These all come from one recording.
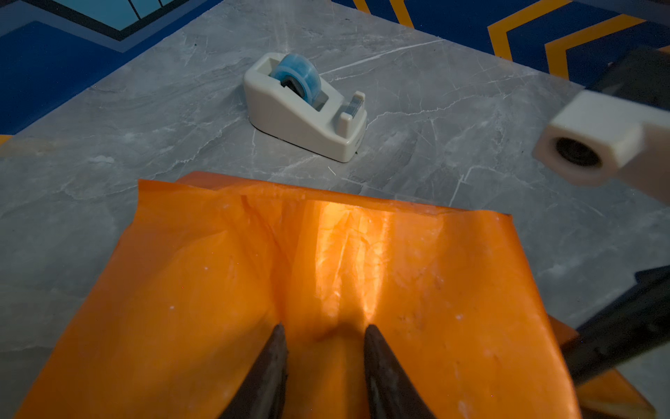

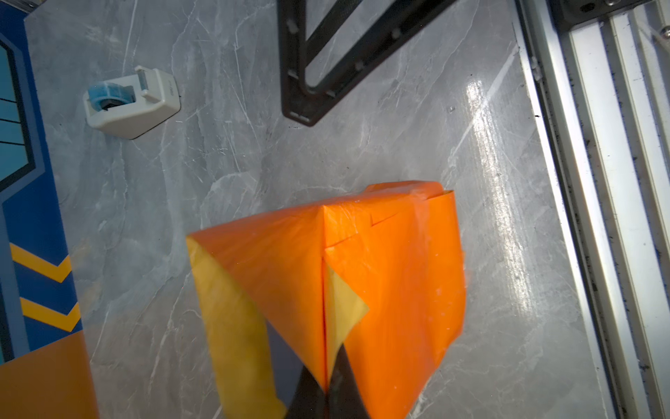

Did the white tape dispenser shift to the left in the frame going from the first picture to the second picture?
Yes.
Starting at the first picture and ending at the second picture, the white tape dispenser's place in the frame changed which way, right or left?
Left.
